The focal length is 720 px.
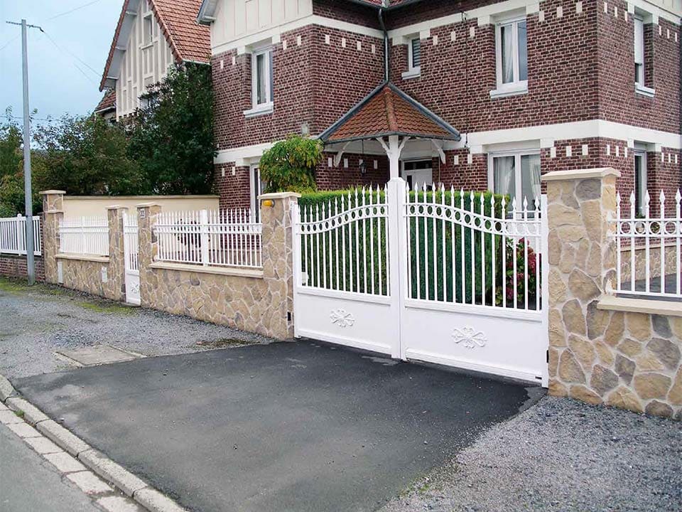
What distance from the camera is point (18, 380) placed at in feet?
27.3

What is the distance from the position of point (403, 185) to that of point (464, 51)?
9315 mm

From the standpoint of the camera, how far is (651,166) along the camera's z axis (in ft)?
54.2

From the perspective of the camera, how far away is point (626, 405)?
632 cm

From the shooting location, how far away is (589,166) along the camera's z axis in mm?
14562

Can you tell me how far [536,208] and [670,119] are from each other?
39.5 feet

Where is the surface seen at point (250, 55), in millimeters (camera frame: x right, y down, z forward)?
(-2444, -5415, 19500)

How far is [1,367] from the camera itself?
902cm

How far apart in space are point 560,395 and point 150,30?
22.0 metres

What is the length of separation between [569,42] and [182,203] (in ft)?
36.0

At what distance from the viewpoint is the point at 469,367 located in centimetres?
777

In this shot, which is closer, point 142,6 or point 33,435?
point 33,435

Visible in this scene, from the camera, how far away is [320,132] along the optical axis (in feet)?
57.5

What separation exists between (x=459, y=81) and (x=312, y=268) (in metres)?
8.57

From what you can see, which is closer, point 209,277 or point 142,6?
point 209,277

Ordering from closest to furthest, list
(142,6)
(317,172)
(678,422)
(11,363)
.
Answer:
(678,422), (11,363), (317,172), (142,6)

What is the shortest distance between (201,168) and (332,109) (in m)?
5.03

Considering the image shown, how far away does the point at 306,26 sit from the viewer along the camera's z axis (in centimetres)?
1745

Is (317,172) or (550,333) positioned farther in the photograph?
(317,172)

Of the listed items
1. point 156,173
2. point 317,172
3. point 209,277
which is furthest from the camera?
point 156,173

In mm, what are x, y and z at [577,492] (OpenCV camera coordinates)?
(1558, 1554, 4754)

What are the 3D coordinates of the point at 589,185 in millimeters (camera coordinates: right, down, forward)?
(2234, -636, 6504)

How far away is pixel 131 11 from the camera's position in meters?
25.5
